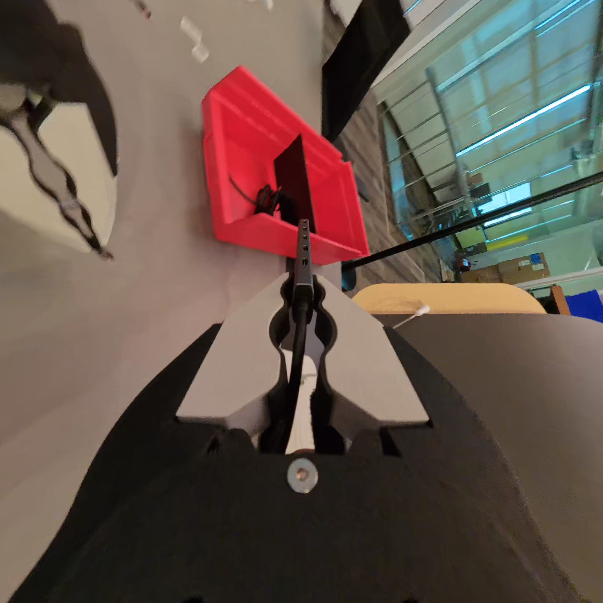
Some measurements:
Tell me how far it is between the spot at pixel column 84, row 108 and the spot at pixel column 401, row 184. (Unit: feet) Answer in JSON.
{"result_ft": 15.2}
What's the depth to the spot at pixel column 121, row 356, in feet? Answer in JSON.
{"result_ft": 0.8}
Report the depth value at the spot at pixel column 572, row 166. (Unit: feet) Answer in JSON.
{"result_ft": 14.5}
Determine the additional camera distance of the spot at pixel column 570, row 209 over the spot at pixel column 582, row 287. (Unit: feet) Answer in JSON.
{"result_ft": 3.2}
